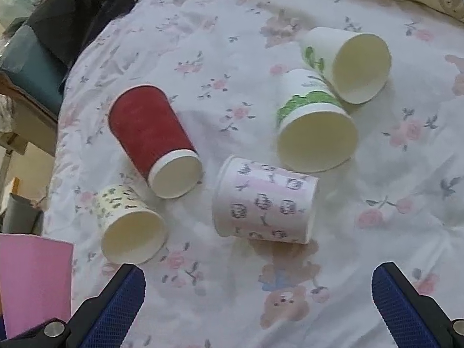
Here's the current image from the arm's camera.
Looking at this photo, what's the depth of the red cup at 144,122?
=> 12.1 inches
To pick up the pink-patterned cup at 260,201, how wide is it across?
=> 2.9 inches
